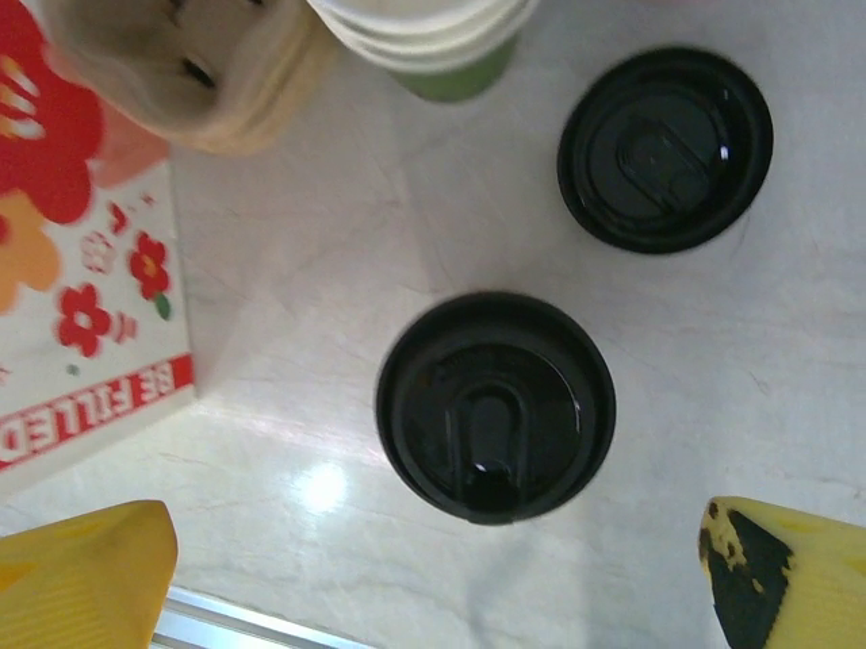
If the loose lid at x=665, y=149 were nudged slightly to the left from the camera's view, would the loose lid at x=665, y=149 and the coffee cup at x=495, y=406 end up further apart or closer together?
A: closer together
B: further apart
A: closer together

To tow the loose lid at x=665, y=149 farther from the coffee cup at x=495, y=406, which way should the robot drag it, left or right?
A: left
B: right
B: right

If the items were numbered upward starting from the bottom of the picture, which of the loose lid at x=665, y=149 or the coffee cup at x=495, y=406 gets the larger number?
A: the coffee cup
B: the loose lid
B: the loose lid

